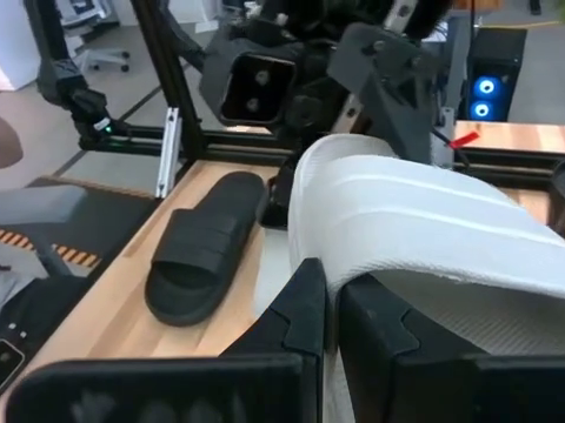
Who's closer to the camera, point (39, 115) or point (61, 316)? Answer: point (61, 316)
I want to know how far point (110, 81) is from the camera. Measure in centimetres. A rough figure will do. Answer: 353
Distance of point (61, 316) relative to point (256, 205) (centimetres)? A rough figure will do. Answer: 29
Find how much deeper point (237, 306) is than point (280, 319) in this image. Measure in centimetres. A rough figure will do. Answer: 40
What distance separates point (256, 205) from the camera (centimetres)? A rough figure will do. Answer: 57
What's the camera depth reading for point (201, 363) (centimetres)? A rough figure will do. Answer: 4
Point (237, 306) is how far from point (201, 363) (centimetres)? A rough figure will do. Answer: 44
